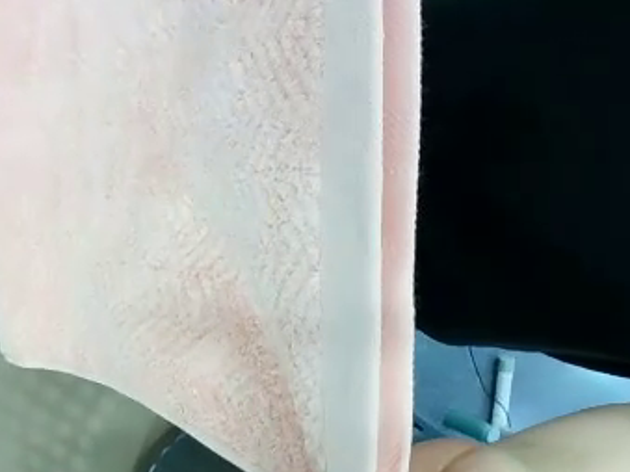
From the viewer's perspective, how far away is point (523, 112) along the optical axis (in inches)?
22.10

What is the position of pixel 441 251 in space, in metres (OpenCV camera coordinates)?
(0.126, 0.014, 0.662)

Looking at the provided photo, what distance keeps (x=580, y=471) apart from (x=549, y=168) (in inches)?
9.78

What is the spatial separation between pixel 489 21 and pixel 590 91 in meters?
0.154

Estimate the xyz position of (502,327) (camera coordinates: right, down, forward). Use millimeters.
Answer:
(181, 85, 628)

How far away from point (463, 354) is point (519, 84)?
1616 millimetres

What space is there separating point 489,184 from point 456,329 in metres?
0.177

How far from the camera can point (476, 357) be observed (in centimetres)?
210.7

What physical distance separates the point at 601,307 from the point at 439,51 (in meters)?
0.308

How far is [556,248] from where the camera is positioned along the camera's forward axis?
53.6cm

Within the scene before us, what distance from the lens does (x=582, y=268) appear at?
51.7 centimetres

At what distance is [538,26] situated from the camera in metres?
0.563

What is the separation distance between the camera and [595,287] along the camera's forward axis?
1.681 ft

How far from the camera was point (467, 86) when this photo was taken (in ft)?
2.057

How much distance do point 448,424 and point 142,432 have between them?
1.613 metres

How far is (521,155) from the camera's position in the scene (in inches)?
22.09

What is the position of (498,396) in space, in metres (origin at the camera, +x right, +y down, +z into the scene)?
(0.622, 0.526, 2.155)

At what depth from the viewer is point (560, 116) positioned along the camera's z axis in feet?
1.726
